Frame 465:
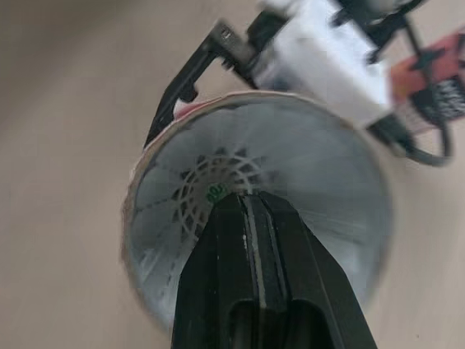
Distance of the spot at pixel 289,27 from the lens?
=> 10.0 centimeters
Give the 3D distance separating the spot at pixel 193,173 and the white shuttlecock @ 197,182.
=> 0.6 centimeters
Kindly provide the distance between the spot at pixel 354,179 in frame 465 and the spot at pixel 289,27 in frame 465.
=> 5.1 centimeters
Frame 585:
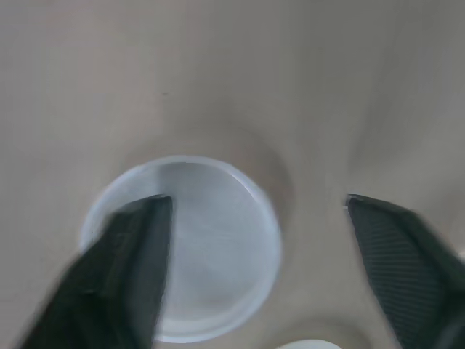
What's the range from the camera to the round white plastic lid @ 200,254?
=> 10.2 centimeters
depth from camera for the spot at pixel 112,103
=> 9.5 centimeters
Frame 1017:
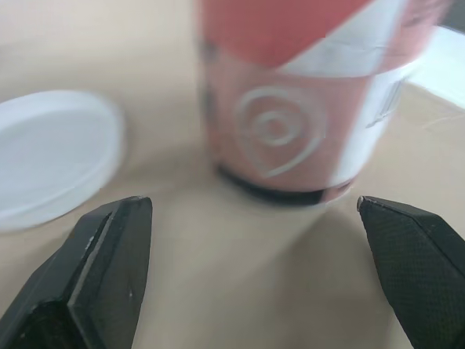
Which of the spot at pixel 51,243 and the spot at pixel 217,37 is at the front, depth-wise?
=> the spot at pixel 217,37
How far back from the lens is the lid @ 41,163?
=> 11.6 centimeters
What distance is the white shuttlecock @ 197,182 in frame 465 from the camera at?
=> 11.7 centimeters
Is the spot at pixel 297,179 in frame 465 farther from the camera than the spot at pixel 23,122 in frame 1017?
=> no
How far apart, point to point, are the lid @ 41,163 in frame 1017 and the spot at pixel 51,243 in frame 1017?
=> 3.7 centimeters
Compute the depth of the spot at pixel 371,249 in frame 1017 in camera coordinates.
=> 9.3 centimeters
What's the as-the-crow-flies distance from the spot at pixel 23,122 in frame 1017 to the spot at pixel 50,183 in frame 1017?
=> 4.4 centimeters
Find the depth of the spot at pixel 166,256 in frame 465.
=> 10.1 centimeters
